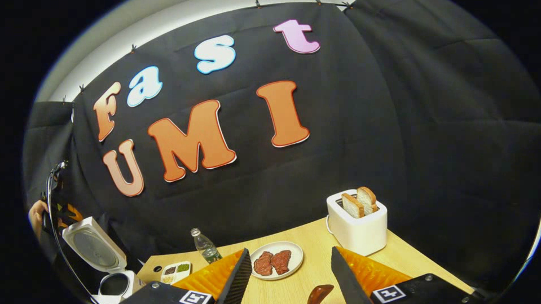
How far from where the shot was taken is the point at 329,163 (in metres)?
0.77

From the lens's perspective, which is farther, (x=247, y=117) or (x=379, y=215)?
(x=247, y=117)

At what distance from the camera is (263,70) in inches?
28.55

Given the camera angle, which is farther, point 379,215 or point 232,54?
point 232,54

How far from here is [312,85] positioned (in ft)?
2.42

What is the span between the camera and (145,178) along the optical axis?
73.6 centimetres

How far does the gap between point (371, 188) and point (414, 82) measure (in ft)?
2.09

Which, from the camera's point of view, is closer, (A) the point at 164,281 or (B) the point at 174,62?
(A) the point at 164,281

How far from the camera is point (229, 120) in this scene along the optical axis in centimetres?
73.6

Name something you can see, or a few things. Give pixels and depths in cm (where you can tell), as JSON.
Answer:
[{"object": "white toaster", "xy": [357, 223], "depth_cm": 37.0}, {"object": "small sectioned dish", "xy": [176, 271], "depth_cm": 53.4}, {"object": "water bottle", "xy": [205, 246]}, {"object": "wooden table", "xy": [420, 263], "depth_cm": 25.5}]

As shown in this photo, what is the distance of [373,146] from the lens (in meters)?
0.77

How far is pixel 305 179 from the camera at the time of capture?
2.529 ft

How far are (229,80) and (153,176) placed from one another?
23.93 inches

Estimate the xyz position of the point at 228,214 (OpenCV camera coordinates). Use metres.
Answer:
(-0.195, 0.314, 0.769)

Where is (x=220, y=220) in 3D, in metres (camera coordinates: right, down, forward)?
(-0.237, 0.352, 0.770)

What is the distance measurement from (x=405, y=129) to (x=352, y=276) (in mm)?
906

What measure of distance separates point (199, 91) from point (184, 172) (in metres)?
0.41

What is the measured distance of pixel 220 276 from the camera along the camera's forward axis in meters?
0.09
